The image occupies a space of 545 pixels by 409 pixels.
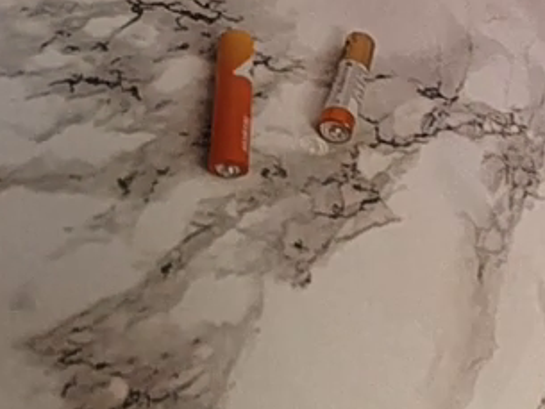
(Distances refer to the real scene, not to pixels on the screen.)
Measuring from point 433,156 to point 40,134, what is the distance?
134 millimetres

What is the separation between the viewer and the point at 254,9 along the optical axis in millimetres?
186

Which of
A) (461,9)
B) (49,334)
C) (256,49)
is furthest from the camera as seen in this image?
(461,9)

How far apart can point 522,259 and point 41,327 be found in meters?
0.176

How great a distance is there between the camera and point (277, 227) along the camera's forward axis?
0.525ft

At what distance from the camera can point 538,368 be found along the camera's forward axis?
8.02 inches

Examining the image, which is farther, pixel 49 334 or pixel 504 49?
pixel 504 49

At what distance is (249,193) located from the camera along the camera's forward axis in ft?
0.521

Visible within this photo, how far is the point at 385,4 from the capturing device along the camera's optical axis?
22.7cm

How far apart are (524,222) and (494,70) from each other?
0.073 meters

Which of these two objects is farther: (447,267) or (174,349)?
(447,267)

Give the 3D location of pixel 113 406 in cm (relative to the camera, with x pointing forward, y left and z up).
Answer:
(12.0, 3.3, -4.3)

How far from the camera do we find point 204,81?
0.538 feet

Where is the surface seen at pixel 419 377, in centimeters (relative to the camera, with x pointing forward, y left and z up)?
(16.9, -4.4, -5.0)

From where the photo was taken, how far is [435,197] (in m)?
0.201

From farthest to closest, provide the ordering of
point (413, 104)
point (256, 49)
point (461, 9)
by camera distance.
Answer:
point (461, 9) > point (413, 104) > point (256, 49)

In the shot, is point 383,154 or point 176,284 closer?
point 176,284

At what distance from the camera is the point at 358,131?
0.190 metres

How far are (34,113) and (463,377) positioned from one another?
14.7 cm

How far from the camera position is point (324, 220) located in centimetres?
17.0

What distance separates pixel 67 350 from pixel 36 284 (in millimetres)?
16

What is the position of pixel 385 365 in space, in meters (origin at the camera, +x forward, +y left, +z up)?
(0.164, -0.032, -0.045)

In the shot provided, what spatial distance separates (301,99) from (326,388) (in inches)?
3.35
